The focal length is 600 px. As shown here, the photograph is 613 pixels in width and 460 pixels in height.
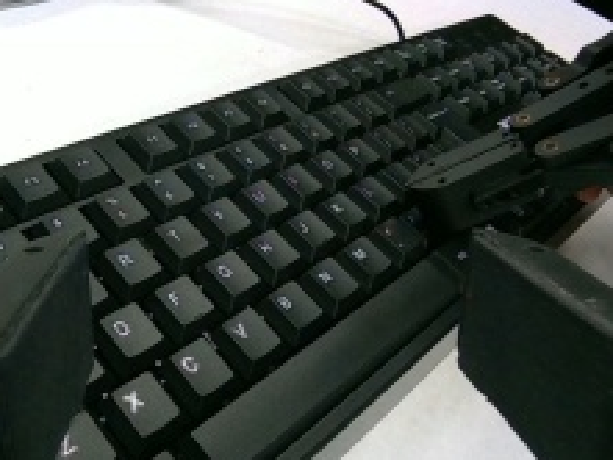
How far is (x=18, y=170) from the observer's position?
0.590 ft

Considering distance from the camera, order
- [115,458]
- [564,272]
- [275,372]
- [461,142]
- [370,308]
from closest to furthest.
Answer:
[564,272], [115,458], [275,372], [370,308], [461,142]

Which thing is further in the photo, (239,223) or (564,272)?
(239,223)

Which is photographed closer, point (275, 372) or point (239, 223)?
point (275, 372)

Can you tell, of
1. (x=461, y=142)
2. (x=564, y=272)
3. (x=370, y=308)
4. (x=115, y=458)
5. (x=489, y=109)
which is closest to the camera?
(x=564, y=272)

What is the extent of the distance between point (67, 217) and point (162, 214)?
30 mm

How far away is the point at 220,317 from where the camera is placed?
176 mm

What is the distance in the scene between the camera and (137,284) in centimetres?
16.9

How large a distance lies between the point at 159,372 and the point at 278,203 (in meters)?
0.077

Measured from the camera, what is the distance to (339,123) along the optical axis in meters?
0.258

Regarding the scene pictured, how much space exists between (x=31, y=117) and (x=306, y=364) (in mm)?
151

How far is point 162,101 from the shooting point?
0.267 meters

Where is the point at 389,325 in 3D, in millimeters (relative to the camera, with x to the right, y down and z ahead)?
(25, 30, 195)

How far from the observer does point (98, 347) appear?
0.156m

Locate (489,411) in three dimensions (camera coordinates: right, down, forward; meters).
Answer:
(0.060, 0.061, 0.209)

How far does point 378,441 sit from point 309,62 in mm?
216

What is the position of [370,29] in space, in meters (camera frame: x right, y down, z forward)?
(0.039, -0.127, 0.386)

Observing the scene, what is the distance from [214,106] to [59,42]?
96mm

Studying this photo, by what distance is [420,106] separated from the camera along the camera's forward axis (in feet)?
0.986

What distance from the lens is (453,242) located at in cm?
23.3

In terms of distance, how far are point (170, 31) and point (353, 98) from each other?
10.7 cm

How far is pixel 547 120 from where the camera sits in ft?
0.772

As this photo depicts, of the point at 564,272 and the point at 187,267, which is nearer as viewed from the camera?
the point at 564,272
